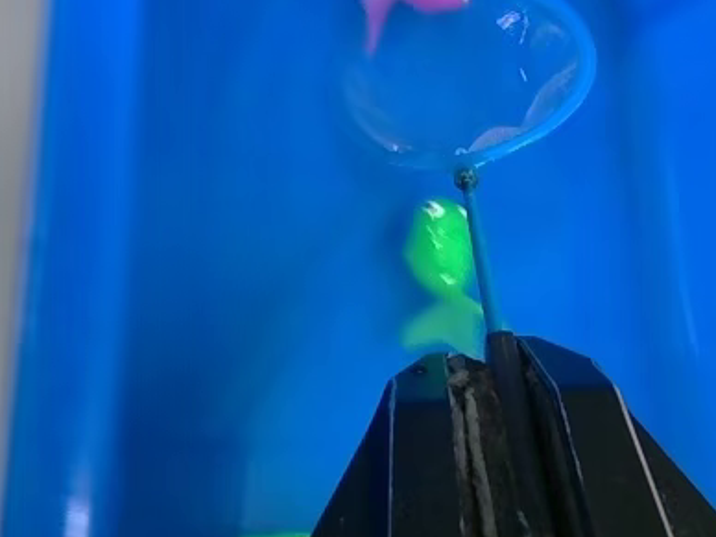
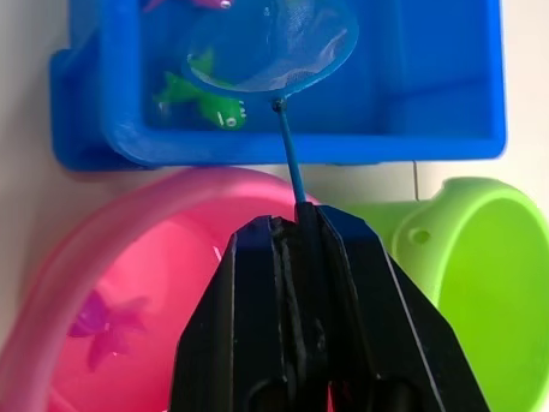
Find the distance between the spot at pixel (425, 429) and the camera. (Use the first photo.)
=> Depth: 0.067 m.
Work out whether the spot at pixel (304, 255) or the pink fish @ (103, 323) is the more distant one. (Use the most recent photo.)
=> The farther one is the pink fish @ (103, 323).
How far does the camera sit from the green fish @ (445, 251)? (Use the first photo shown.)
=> It's roughly 0.164 m from the lens.
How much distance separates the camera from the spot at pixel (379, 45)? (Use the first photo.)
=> Roughly 0.184 m from the viewpoint.
